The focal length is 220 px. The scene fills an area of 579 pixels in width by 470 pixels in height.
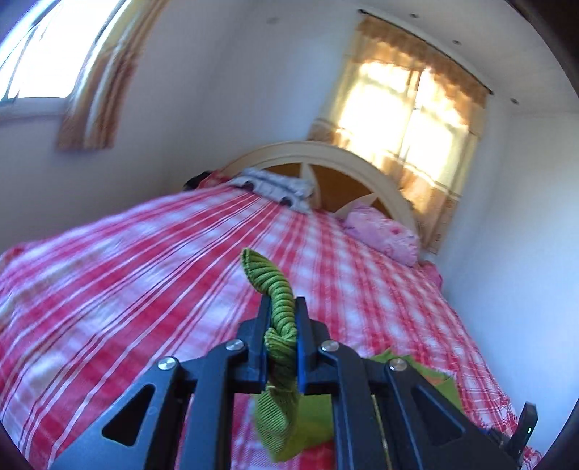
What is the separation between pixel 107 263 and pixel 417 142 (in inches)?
82.31

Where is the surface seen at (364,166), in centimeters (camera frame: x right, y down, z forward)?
(65.0, -63.3, 159.0)

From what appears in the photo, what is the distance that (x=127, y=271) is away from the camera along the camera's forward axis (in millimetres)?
383

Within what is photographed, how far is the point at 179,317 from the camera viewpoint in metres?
0.354

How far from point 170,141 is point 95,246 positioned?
4.938 ft

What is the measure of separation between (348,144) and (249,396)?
178.3cm

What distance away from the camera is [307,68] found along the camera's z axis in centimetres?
142.9

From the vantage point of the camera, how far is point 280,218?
113.7 centimetres

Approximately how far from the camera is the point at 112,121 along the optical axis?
2.610 feet

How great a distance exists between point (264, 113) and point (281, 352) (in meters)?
1.942

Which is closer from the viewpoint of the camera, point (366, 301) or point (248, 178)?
point (366, 301)

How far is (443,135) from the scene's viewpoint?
1.393 m

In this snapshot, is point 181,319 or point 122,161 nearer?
point 181,319

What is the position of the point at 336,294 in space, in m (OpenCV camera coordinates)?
(0.164, 0.146, 0.647)

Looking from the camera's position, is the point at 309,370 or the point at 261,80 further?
the point at 261,80

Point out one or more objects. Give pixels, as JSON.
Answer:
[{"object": "green sleeve", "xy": [271, 282]}]

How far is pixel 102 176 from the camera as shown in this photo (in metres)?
0.968

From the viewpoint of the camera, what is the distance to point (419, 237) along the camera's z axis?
1.719m
